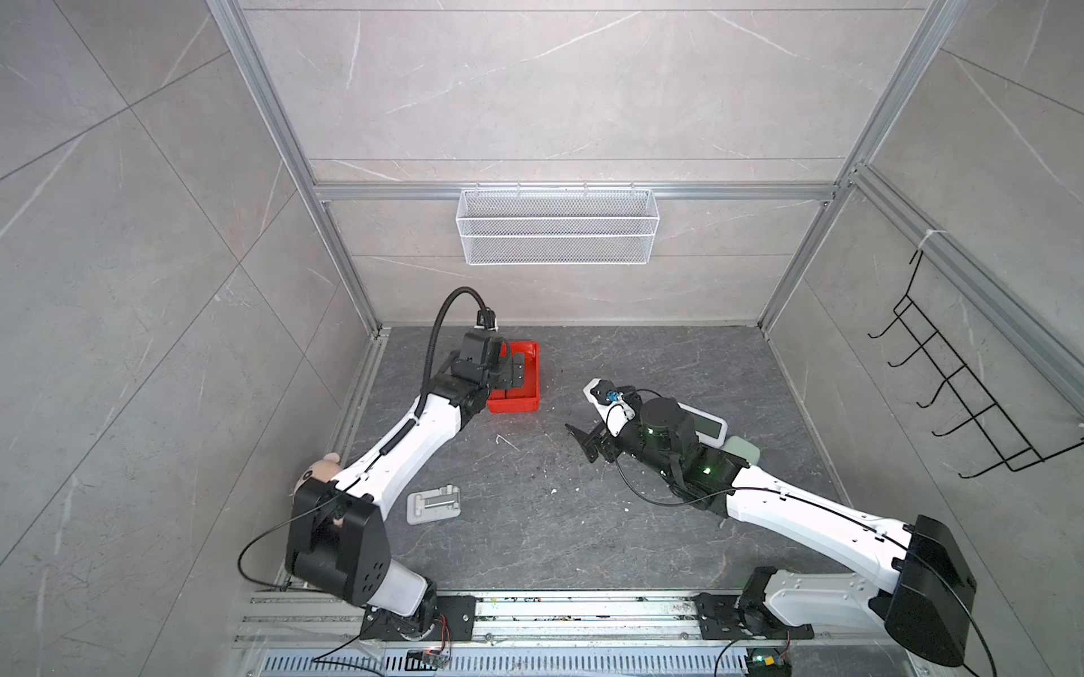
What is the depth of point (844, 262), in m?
0.964
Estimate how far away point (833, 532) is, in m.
0.460
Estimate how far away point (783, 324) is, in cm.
121.7
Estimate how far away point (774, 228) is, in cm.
103.7
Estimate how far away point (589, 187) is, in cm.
92.1
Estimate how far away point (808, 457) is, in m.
0.968
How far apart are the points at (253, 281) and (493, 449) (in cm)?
59.0
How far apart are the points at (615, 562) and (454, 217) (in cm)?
77.9
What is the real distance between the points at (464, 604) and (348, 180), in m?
0.926
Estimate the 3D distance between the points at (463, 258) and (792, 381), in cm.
96.2
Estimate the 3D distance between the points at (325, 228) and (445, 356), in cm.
42.7
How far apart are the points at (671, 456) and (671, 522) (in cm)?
36.8
